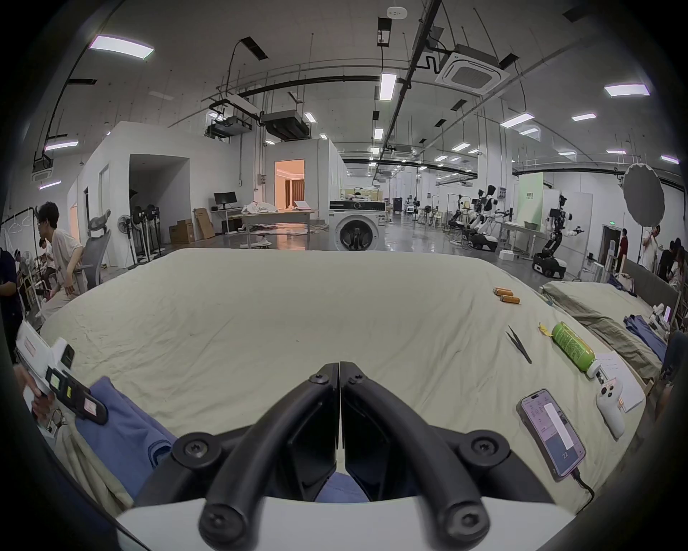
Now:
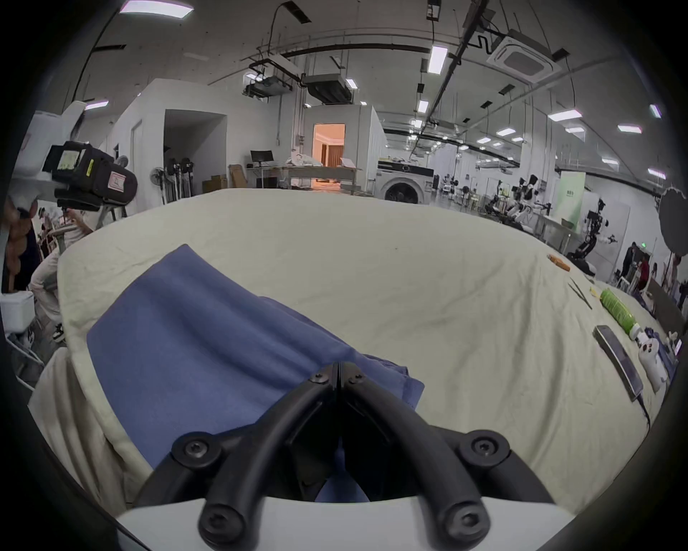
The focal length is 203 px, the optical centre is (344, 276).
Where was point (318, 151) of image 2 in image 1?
[280, 187]
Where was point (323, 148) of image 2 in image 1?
[286, 183]
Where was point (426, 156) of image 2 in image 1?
[388, 180]
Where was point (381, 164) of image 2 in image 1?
[333, 204]
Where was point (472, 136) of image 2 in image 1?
[429, 155]
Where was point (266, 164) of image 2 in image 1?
[229, 206]
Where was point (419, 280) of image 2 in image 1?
hidden
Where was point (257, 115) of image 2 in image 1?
[219, 156]
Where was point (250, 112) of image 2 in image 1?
[212, 154]
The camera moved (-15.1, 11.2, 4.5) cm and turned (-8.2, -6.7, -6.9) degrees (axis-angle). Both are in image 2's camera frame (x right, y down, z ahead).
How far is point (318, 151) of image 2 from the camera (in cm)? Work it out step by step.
Match in image 1: (280, 187)
Lens distortion: too large to triangulate
Depth by eye: about 641.4 cm
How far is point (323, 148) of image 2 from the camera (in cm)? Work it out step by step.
Match in image 1: (286, 183)
Lens distortion: too large to triangulate
Depth by eye: about 630.0 cm
